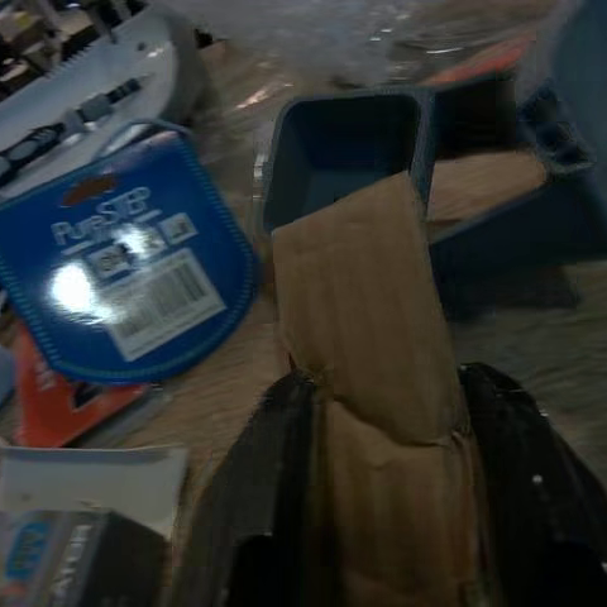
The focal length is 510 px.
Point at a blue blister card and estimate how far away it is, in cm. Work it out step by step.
Location: (124, 262)
Edge pixels: (23, 319), (231, 215)
Apparent size = √((231 − 23)² + (319 − 215)²) = 233 px
True size ≈ 7.9 cm
Distance = focal length × true size ÷ apparent size = 510 × 7.9 ÷ 233 = 17.3 cm
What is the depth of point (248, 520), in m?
0.066
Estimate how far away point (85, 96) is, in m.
0.395
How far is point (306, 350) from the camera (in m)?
0.107
